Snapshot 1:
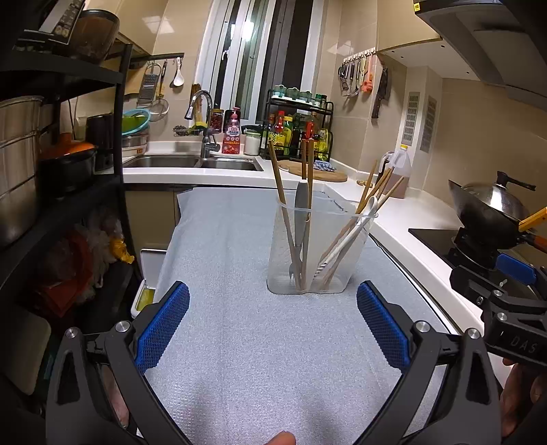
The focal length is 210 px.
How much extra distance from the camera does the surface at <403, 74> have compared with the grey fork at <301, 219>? 46.4 cm.
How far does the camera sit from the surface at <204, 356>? 20.6 cm.
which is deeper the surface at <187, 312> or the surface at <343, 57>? The surface at <343, 57>.
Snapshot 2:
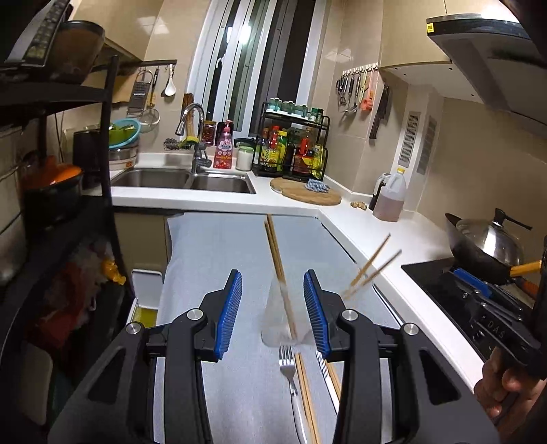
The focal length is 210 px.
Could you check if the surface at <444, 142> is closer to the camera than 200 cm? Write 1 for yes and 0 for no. 1
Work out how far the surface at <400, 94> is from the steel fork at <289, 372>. 118.1 cm.
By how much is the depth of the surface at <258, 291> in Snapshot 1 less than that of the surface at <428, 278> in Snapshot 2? 14.2 cm.
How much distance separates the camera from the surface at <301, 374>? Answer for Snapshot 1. 20.2 cm.
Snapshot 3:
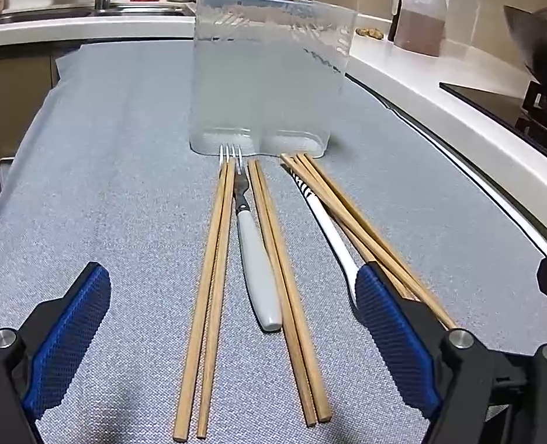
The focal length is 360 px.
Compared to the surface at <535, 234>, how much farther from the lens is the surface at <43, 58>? 30.8 cm.
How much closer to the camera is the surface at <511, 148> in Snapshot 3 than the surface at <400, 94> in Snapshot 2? 41.8 cm.
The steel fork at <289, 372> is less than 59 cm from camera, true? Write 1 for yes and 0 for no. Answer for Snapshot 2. 1
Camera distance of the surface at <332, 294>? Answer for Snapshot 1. 34.0 cm.
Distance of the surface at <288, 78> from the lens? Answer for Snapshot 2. 113.7 cm.
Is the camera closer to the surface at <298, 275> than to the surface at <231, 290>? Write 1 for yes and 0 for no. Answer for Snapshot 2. 0
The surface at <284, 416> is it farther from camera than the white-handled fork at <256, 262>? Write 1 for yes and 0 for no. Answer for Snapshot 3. 0
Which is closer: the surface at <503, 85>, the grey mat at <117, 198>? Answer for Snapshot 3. The grey mat at <117, 198>.
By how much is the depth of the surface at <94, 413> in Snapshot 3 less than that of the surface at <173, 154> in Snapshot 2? 96.5 cm.
